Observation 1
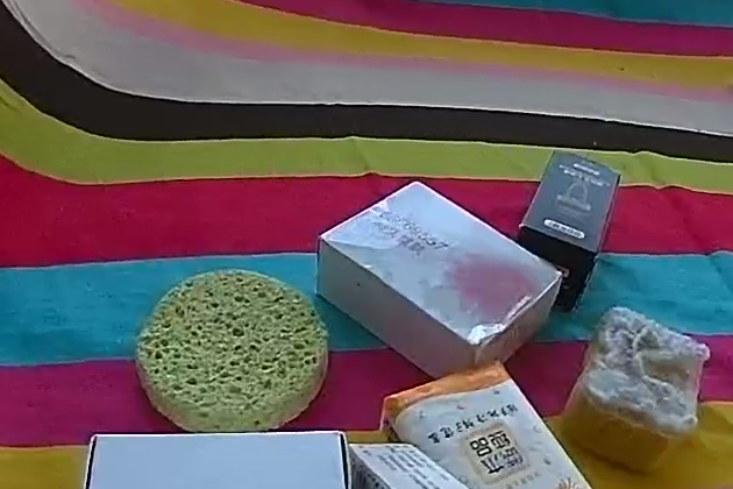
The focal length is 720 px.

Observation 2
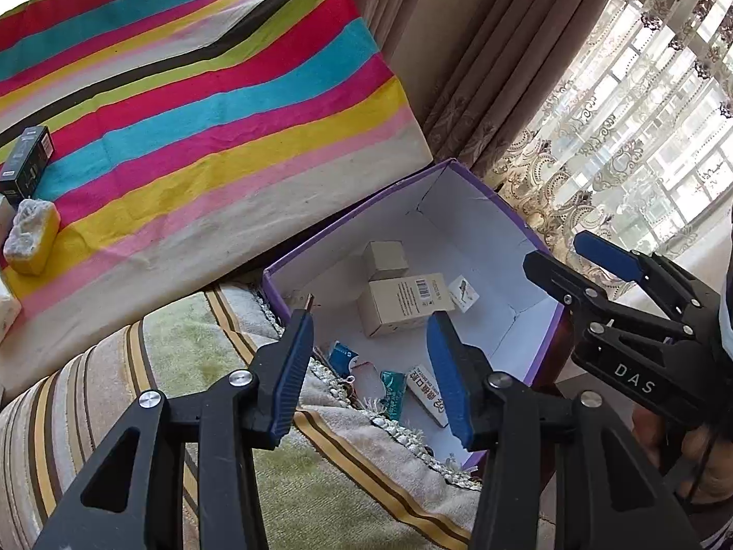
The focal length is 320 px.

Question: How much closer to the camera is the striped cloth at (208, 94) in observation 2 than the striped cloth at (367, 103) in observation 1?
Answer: 105 millimeters.

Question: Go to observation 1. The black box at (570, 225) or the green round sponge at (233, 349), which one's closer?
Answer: The green round sponge.

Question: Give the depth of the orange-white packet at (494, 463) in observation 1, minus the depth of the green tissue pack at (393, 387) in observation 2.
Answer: -58 millimeters.

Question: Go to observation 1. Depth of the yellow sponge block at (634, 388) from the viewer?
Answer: Approx. 280 millimeters.

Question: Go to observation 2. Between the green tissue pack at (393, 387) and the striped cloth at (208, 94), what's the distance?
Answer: Approx. 412 millimeters.

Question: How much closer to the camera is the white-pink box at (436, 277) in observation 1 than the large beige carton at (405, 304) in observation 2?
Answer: 45 millimeters.

